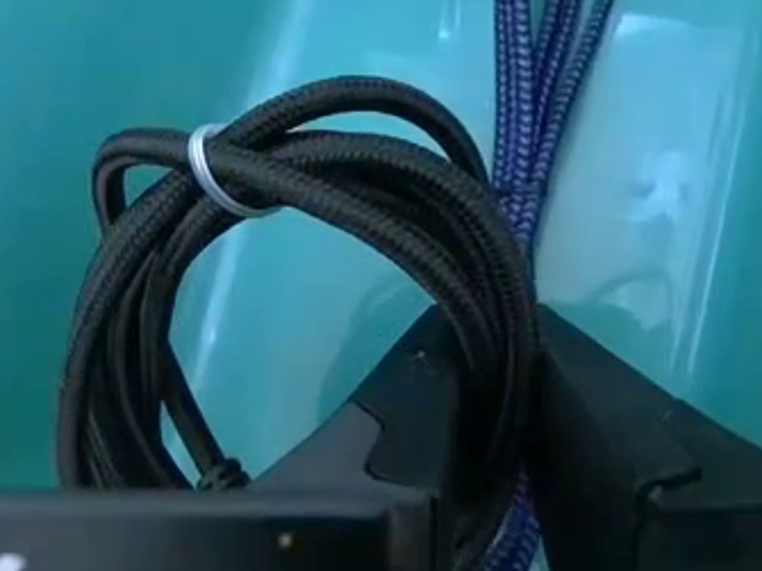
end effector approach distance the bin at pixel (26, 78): 1 in
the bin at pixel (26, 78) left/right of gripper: left
